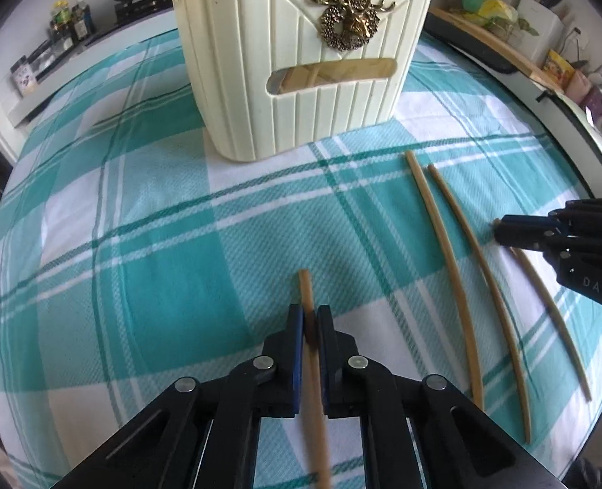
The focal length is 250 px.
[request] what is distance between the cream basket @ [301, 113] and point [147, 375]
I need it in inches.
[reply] ~7.1 in
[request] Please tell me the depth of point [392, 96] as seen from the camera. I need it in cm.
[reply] ~16.6 cm
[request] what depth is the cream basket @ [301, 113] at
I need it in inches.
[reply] ~5.8 in
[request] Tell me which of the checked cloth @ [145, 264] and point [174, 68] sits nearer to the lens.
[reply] the checked cloth @ [145, 264]
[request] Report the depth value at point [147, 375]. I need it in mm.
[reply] ~105 mm
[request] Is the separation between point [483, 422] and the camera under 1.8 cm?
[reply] nope
